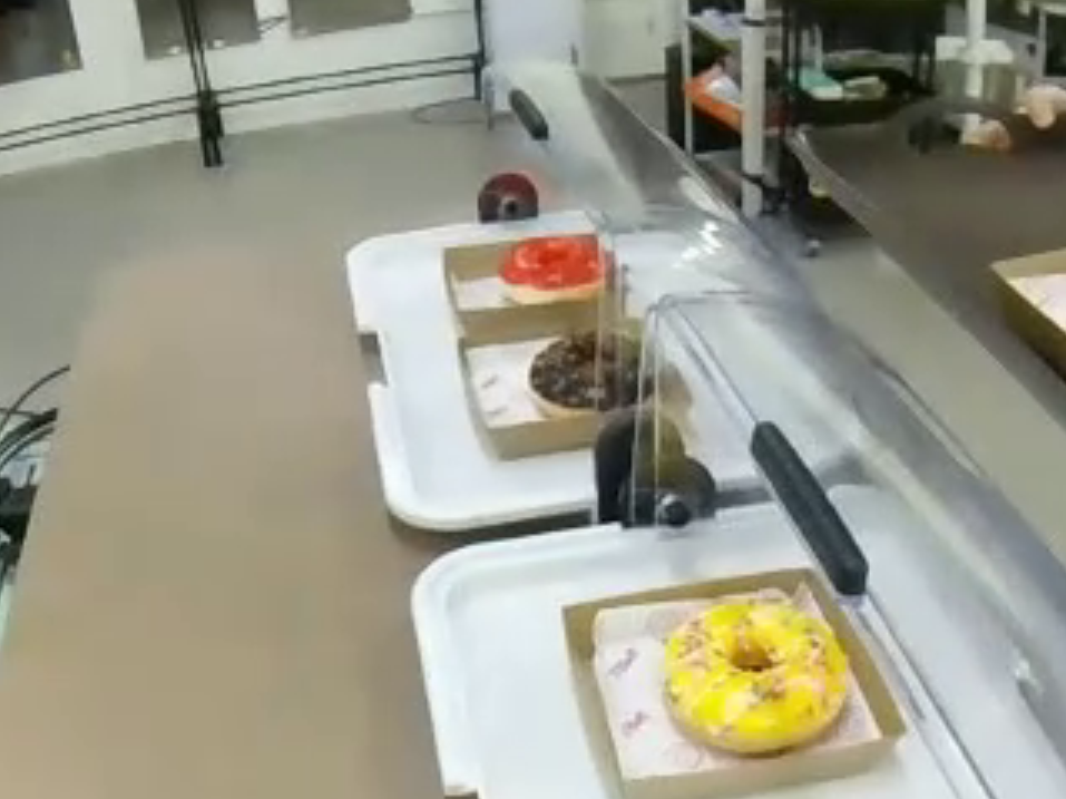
(1) How wide should I open the fingers to get around the yellow donut? In inches, please. Roughly is fine. Reply in plain English.
Solution: Close to 4 in.
(2) From the camera, how far is the cardboard box at (813, 763)? In inches, please. Roughly is fine. Reply in plain English.
Solution: It's roughly 22 in from the lens.
(3) Looking at this photo, what's the depth of the yellow donut? In inches, please. Roughly is fine. Reply in plain English.
Solution: It's about 23 in away.
